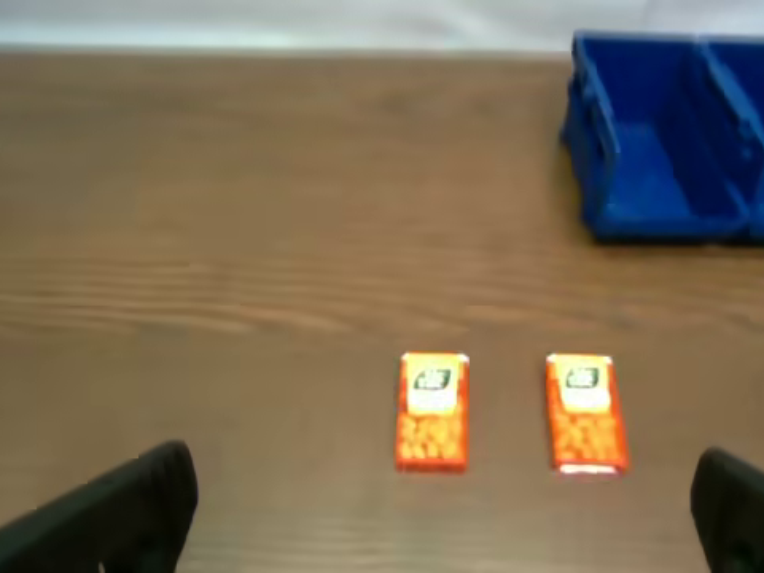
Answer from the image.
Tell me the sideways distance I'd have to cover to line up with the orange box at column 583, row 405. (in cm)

7.1cm to the right

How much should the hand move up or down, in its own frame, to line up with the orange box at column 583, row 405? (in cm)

10.7cm down

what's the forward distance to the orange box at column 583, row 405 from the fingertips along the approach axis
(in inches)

6.1in

